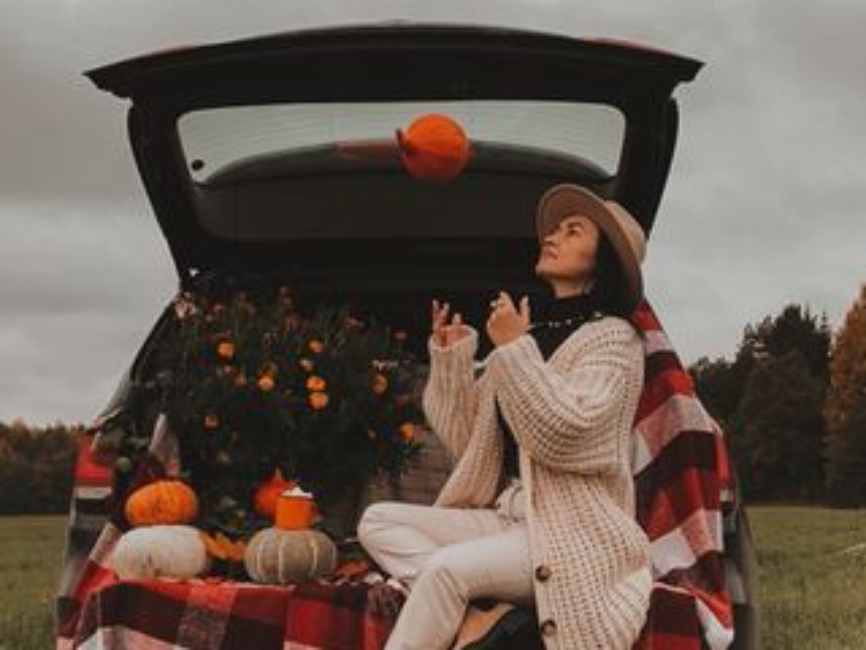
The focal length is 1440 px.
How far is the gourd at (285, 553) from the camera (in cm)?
419.9
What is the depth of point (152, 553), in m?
4.17
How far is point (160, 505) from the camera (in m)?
4.47
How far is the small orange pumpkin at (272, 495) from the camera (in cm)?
487.1
